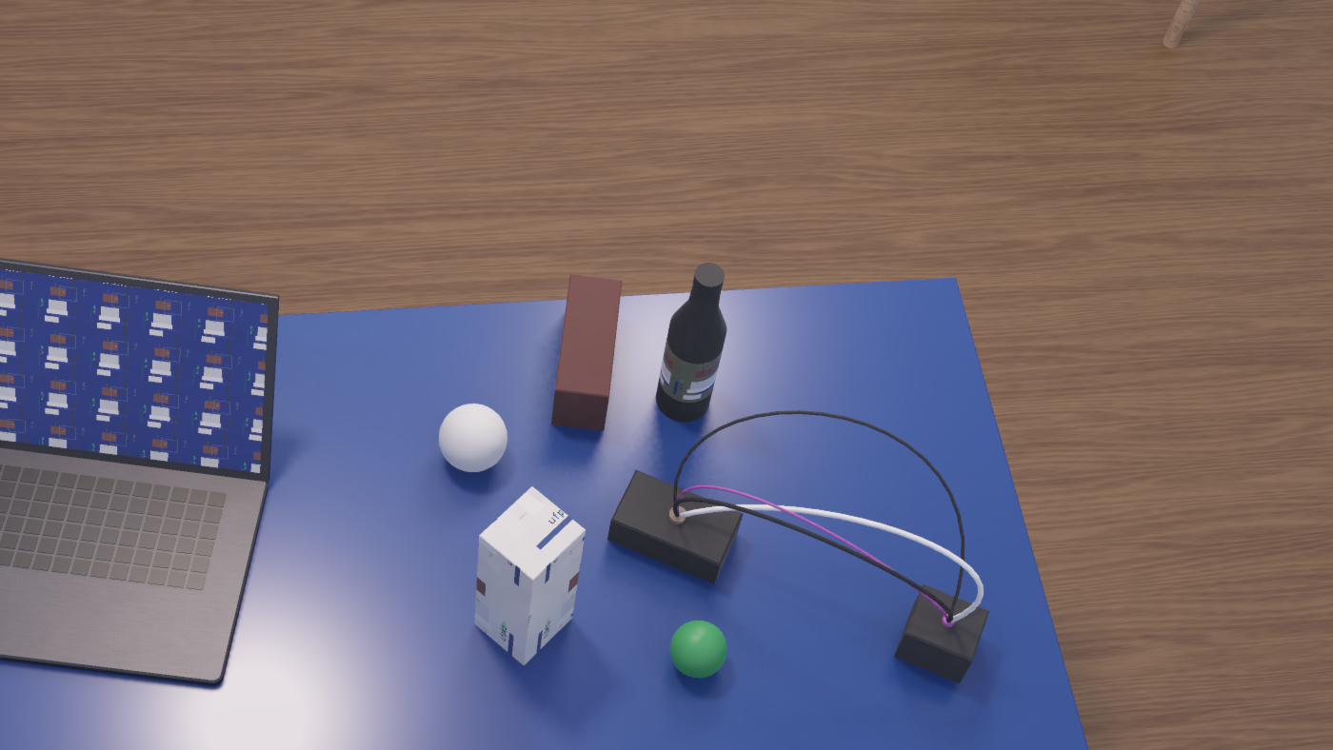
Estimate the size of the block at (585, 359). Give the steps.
Physical span ≈ 16.6 cm
Edges: (577, 427), (596, 278)
Span in the image = √((596 - 577)² + (427 - 278)²) = 150 px
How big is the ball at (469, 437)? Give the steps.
Physical span ≈ 6.9 cm
Edges: (439, 437), (507, 437)
Span in the image = 507 - 439 = 68 px
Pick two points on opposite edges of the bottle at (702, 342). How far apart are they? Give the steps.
Physical span ≈ 5.7 cm
Edges: (668, 336), (722, 347)
Span in the image = √((722 - 668)² + (347 - 336)²) = 55 px
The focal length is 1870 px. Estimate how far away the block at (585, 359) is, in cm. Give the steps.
Depth = focal length · physical span / span in the image = 1870 · 16.6 / 150 = 206.9 cm
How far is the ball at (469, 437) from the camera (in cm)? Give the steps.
Depth = focal length · physical span / span in the image = 1870 · 6.9 / 68 = 189.8 cm
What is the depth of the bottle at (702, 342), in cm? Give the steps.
Depth = focal length · physical span / span in the image = 1870 · 5.7 / 55 = 193.8 cm
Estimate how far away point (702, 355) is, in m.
1.934
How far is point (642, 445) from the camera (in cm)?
202.0
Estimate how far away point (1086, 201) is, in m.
3.211
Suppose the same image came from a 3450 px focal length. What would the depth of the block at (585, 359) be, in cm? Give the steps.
Depth = focal length · physical span / span in the image = 3450 · 16.6 / 150 = 381.8 cm
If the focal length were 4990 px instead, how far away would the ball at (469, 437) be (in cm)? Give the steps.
Depth = focal length · physical span / span in the image = 4990 · 6.9 / 68 = 506.3 cm
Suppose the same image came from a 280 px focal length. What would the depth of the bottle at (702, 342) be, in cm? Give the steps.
Depth = focal length · physical span / span in the image = 280 · 5.7 / 55 = 29.0 cm
